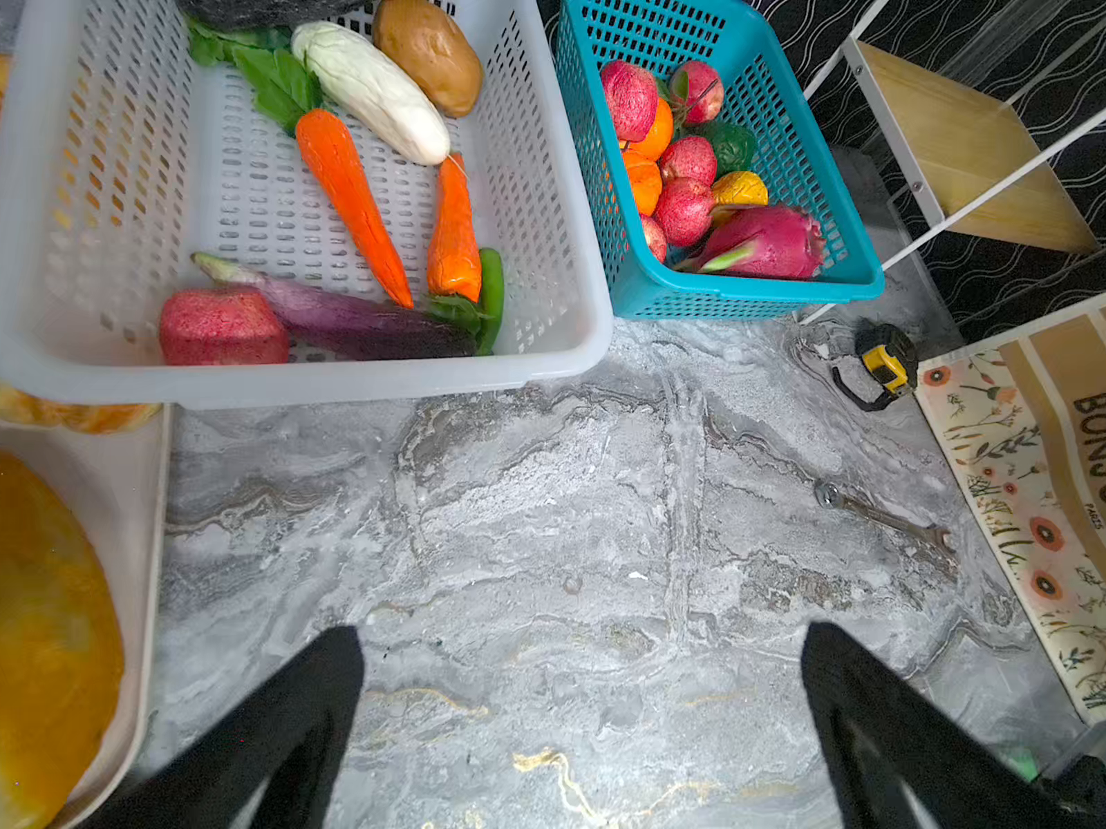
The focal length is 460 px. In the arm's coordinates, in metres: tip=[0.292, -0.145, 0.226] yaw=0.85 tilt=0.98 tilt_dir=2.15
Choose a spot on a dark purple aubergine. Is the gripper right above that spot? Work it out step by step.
Dark purple aubergine: at (365, 329)
Where the gripper would land: (445, 642)
Offset right in the picture ~ -0.073 m
Offset up in the picture ~ 0.157 m
Picture right, in the arm's axes = (cos(yaw), sin(yaw)) = (cos(0.85), sin(0.85)) = (0.660, 0.751)
Picture up, in the arm's axes = (-sin(yaw), cos(yaw)) = (-0.751, 0.660)
Move = offset right * picture right + offset up * picture up = -0.073 * (0.660, 0.751) + 0.157 * (-0.751, 0.660) = (-0.166, 0.049) m
New position = tip + move = (0.292, -0.145) + (-0.166, 0.049) = (0.126, -0.096) m
Distance to move = sqrt((-0.166)**2 + 0.049**2) = 0.173 m
Lined up (within 0.02 m)? 0.173 >= 0.02, so no
